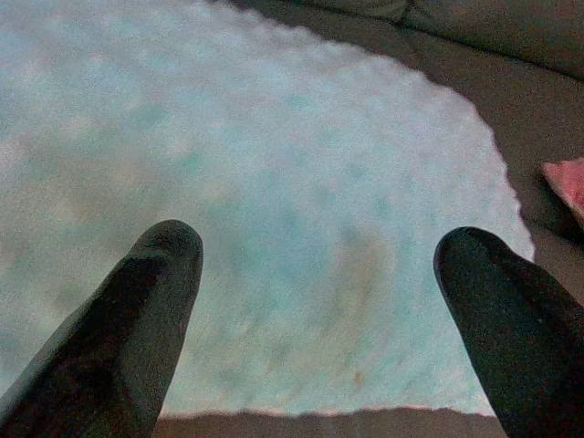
excess range of pixel (392, 151) relative to pixel (249, 357) (inches): 1.6
excess range of pixel (218, 89) relative to pixel (92, 169) (inches): 1.2
excess range of pixel (395, 198) relative to pixel (273, 292) (inches): 1.1
distance from camera to the blue fabric near (275, 164) (inches): 5.2
lens-to-pixel (319, 192) distance (inches): 5.3
distance between the blue fabric near (275, 164) and pixel (249, 357) (inches): 2.6
pixel (319, 192)–pixel (218, 89) distance (inches): 2.1
